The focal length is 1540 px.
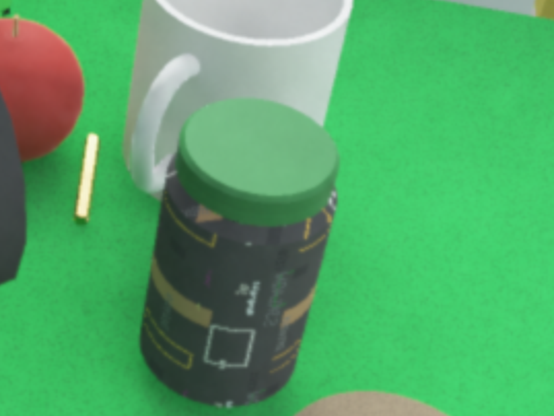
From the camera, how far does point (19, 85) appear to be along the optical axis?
670 mm

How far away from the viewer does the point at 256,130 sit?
0.577 metres

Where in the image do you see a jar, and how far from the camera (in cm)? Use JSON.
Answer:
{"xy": [237, 250], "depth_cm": 56.2}

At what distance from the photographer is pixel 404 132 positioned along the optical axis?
0.782m

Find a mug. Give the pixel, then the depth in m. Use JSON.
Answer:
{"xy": [219, 66], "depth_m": 0.653}

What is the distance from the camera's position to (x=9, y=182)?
1.490 feet
